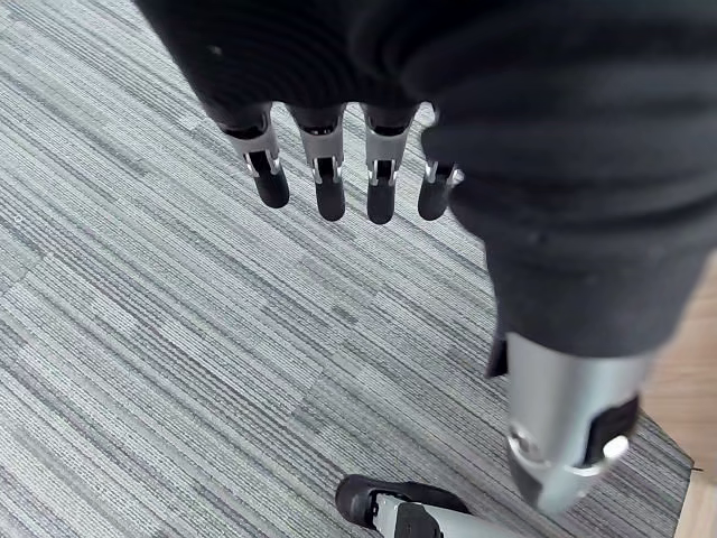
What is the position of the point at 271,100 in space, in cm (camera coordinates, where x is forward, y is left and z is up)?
(7.8, 2.2, 4.1)

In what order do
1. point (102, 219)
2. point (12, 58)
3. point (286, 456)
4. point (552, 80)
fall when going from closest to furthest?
1. point (552, 80)
2. point (286, 456)
3. point (102, 219)
4. point (12, 58)

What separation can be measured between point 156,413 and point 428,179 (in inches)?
20.24

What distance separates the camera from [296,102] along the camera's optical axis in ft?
0.252

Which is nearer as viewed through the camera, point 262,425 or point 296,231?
point 262,425

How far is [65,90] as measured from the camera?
0.625m

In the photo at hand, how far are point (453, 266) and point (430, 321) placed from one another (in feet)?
0.373

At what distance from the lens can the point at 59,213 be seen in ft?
1.793

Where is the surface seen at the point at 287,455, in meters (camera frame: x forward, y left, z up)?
(0.479, 0.114, -0.249)

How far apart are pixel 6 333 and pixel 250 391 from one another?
1.161ft

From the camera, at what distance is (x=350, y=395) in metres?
0.517

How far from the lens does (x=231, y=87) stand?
0.074 meters

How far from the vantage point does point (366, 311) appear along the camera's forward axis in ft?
1.853

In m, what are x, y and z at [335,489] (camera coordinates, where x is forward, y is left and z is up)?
(0.474, 0.045, -0.293)

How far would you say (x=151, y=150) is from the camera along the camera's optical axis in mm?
607

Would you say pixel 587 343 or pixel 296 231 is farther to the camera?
pixel 296 231

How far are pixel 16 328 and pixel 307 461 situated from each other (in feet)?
1.500

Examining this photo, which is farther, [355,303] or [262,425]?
[355,303]

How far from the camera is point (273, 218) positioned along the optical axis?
1.964 feet

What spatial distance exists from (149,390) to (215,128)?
18.49 inches

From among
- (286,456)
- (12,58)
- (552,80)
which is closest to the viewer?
(552,80)

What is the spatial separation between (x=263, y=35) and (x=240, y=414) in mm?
517

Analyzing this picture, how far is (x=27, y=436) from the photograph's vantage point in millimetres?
443
